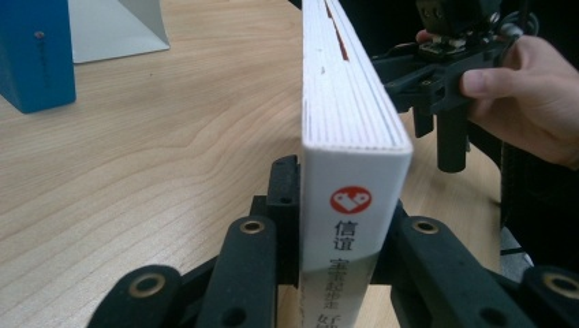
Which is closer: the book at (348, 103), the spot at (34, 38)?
book at (348, 103)
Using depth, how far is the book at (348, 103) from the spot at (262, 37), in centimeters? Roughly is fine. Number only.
32
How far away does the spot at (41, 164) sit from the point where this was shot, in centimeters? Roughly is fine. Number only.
15
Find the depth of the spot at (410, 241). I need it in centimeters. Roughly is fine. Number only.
7
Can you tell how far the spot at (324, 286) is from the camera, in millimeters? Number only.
78
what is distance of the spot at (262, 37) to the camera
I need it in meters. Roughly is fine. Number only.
0.35
